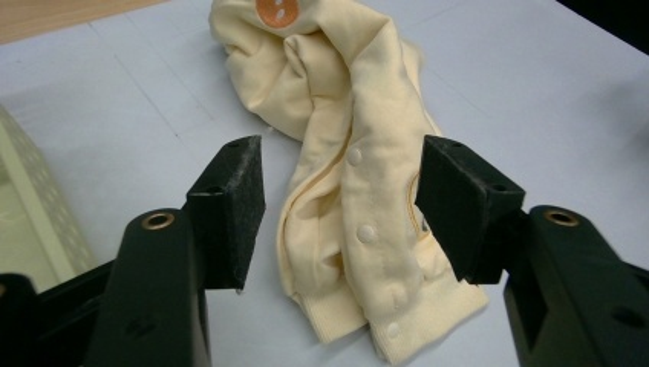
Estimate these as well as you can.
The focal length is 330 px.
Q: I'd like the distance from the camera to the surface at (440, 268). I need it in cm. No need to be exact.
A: 21
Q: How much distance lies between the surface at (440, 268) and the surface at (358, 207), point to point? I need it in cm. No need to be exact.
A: 7
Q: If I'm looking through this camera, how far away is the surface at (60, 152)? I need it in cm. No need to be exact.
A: 23
